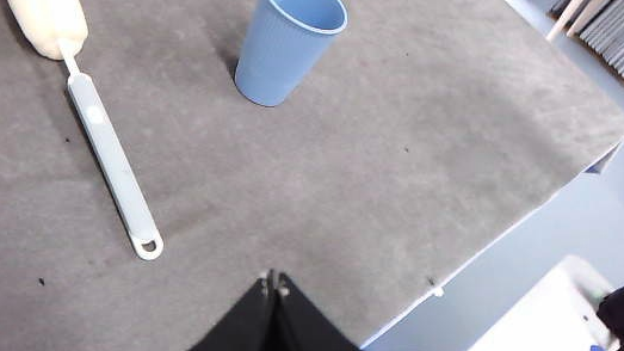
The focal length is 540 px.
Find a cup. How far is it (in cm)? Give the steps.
Pixel: (286, 49)
Edge pixels: (248, 28), (322, 51)
Span in the image = sqrt((322 - 248)^2 + (51 - 28)^2) = 77 px
True span ≈ 6.9 cm
Distance = focal length * true span / span in the image = 540 * 6.9 / 77 = 48.4 cm
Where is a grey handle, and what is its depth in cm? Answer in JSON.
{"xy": [125, 190], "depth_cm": 39.4}
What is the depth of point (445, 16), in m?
0.818
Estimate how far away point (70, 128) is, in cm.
42.0
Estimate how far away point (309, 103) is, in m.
0.560
